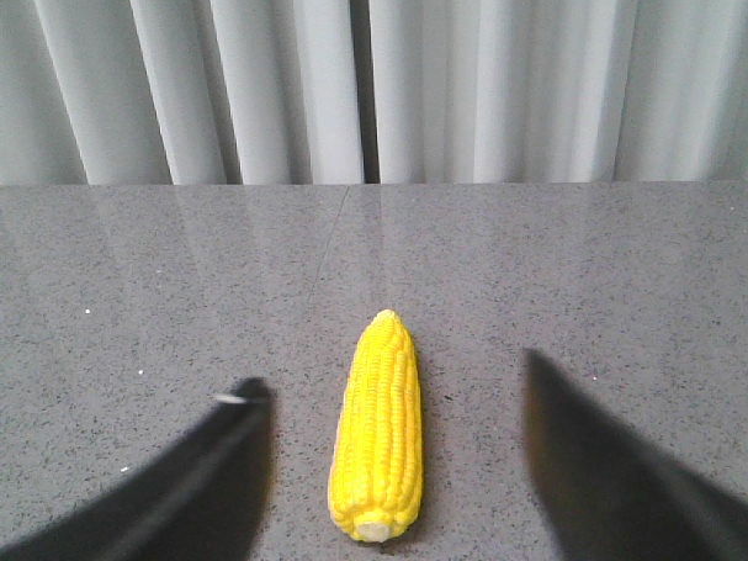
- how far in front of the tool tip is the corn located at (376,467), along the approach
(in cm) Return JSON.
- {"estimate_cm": 16.3}
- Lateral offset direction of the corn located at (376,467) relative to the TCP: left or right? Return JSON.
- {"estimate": "left"}
